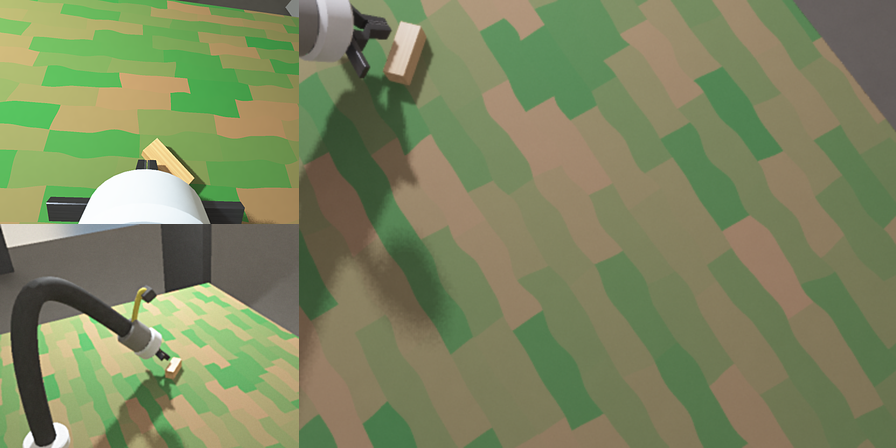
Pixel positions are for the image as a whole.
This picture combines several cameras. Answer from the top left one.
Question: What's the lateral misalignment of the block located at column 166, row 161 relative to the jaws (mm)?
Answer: 21 millimetres right.

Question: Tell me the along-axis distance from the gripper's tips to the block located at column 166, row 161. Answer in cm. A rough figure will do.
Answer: 1 centimetre.

